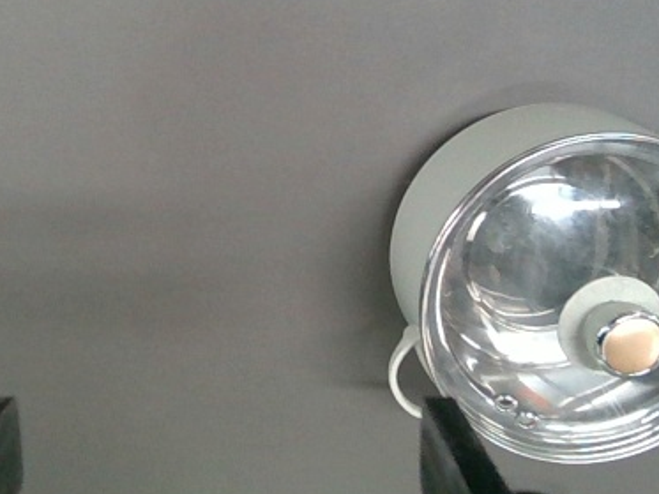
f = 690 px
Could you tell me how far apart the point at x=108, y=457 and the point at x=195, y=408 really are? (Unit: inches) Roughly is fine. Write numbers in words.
Four inches.
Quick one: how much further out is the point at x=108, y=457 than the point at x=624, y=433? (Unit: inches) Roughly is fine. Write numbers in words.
Five inches.
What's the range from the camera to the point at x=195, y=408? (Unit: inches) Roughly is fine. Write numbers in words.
Twenty-six inches.
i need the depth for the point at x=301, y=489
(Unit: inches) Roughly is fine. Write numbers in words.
Twenty-seven inches.
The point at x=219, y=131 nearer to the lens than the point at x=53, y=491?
Yes.
